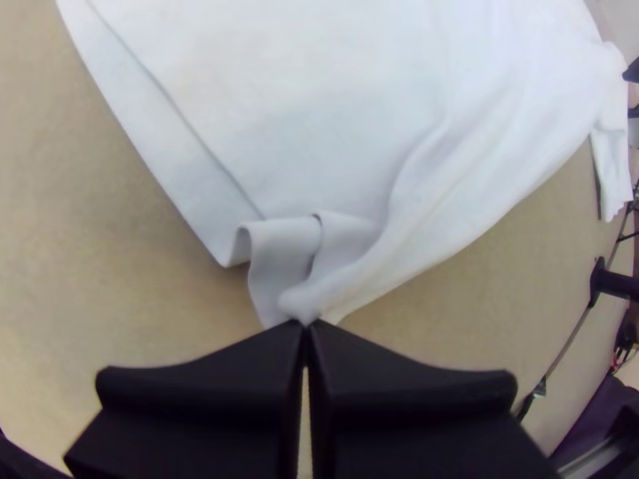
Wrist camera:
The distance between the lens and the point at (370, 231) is 5.2 in.
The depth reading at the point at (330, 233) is 5.0 in.
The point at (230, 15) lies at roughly 4.5 in from the camera.
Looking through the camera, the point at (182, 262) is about 5.0 in away.
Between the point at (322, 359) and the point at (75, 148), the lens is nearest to the point at (322, 359).
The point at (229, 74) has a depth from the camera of 4.8 in.
